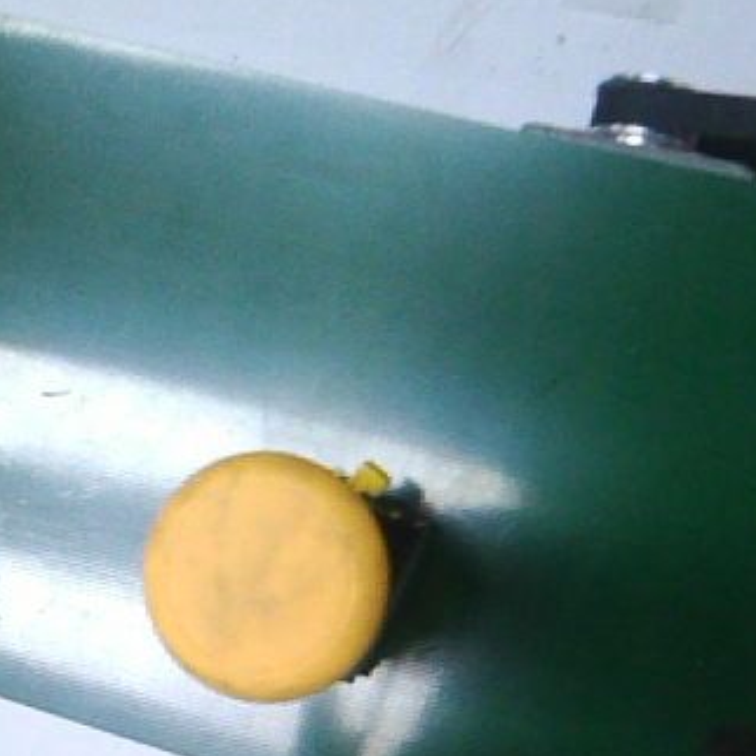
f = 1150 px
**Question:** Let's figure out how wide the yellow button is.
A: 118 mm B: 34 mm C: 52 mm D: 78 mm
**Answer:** B

